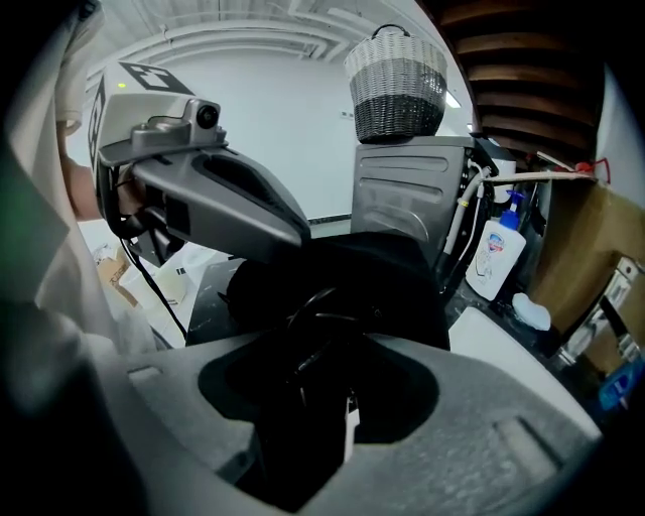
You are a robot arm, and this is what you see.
| distance from camera to the point at (446, 191) (mm) | 351 |
| distance from camera to the point at (271, 238) (mm) | 70 |
| distance from camera to the point at (429, 148) (mm) | 353 |
| distance from camera to the point at (430, 167) (mm) | 372 |
| distance from camera to the point at (293, 187) (mm) | 1788 |
| distance from camera to the point at (348, 155) (mm) | 1848 |
| the point at (382, 117) distance to camera (mm) | 402 |
| est. distance the point at (271, 238) to the point at (430, 167) (mm) | 541 |
